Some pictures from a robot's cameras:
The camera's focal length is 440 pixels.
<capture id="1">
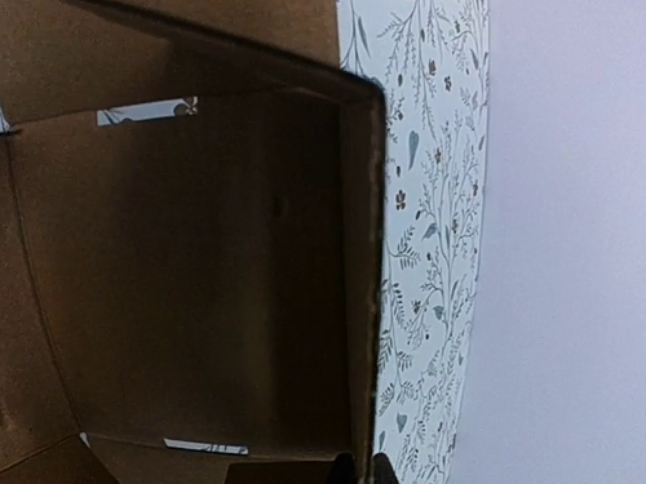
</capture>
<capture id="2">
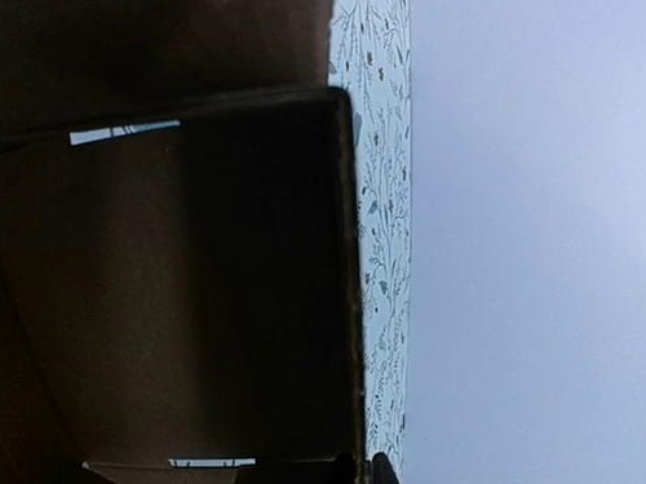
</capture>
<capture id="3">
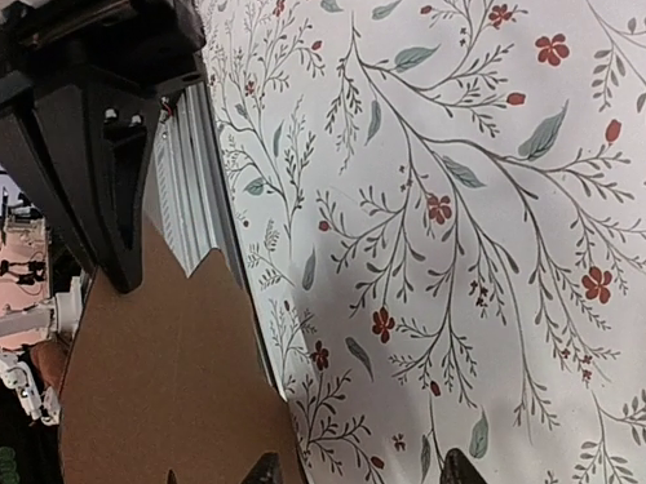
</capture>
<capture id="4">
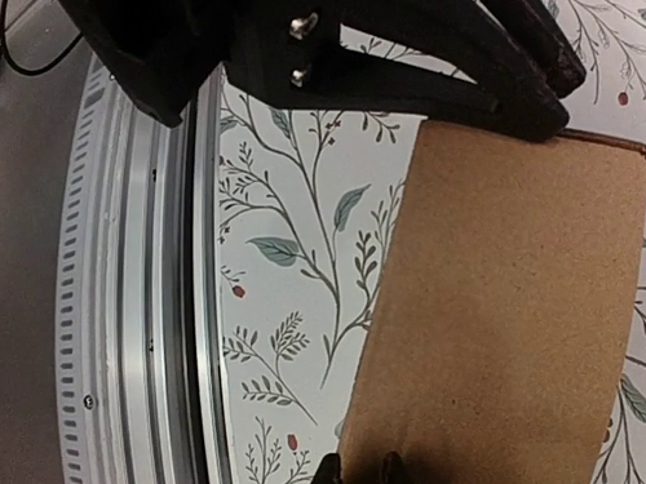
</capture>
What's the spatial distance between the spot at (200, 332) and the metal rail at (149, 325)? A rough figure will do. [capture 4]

About 37 mm.

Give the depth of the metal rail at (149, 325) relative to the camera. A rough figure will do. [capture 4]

About 272 mm.

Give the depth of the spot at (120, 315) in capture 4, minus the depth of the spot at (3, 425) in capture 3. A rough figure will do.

-547 mm.

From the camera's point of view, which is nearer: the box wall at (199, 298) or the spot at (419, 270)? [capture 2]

The box wall at (199, 298).

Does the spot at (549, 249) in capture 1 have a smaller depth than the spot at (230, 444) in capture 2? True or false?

False.

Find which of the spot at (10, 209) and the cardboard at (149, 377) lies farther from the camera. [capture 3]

The spot at (10, 209).

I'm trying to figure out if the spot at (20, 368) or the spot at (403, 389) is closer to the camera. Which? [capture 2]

The spot at (20, 368).

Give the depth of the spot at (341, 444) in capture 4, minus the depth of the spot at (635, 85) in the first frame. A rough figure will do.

-289 mm.

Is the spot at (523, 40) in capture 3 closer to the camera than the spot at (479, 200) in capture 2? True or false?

True.

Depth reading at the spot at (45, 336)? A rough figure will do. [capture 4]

About 314 mm.

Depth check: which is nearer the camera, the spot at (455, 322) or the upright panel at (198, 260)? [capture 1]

The upright panel at (198, 260).

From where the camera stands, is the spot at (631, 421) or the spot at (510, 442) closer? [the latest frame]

The spot at (510, 442).

